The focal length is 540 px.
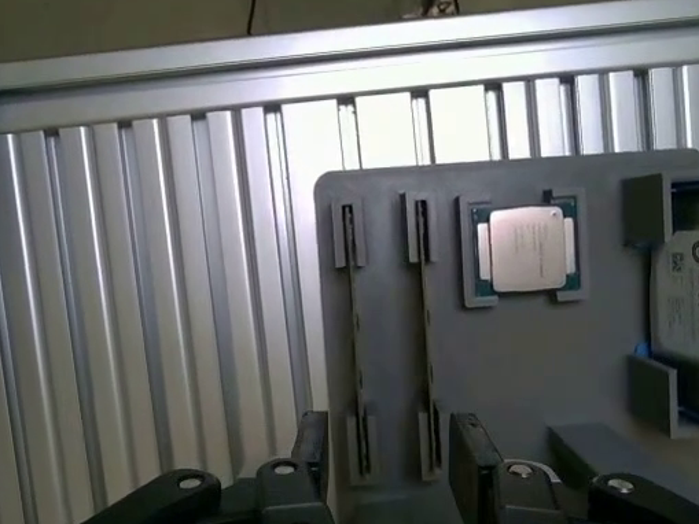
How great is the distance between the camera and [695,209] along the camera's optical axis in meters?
0.244

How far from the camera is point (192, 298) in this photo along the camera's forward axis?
0.293 metres

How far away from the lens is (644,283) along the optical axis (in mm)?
287

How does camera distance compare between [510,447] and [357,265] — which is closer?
[357,265]

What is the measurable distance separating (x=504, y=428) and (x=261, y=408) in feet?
0.433

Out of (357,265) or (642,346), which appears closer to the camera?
(357,265)

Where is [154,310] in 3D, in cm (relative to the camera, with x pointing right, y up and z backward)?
(-10.7, -2.7, -29.4)

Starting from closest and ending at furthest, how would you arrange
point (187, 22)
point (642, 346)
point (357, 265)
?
point (357, 265), point (642, 346), point (187, 22)

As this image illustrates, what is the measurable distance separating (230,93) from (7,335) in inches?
7.12

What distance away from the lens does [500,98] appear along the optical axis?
29.3cm

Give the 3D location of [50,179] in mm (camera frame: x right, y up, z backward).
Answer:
(-163, 45, -292)

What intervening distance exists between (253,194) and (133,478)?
171 mm

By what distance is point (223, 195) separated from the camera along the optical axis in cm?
29.2

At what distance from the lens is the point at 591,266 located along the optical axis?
0.286 meters

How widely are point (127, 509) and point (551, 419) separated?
25.2 centimetres

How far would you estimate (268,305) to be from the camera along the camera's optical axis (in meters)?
0.293

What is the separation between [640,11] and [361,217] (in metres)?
0.189

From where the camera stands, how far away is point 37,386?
0.966ft

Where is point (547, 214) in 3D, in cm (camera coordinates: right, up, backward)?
(9.9, 2.4, -27.2)

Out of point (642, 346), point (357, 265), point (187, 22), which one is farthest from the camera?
point (187, 22)

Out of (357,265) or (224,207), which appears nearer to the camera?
(357,265)

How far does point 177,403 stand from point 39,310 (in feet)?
0.302

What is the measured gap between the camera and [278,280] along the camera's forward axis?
293mm
